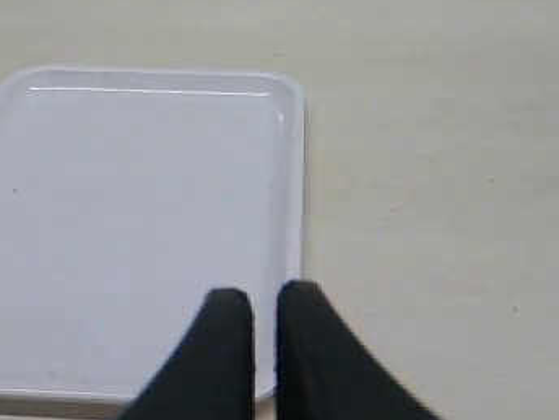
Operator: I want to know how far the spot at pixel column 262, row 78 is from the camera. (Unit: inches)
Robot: Close to 20.7 in.
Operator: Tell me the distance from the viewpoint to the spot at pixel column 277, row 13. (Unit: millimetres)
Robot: 628 mm, roughly.
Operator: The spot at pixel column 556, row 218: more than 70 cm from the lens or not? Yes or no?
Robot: No.
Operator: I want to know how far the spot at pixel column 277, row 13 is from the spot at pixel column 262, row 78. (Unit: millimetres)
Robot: Straight line: 124 mm.
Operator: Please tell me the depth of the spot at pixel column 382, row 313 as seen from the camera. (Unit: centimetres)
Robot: Close to 37.8 cm.
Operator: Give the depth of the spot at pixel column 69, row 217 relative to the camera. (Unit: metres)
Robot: About 0.422 m from the camera.
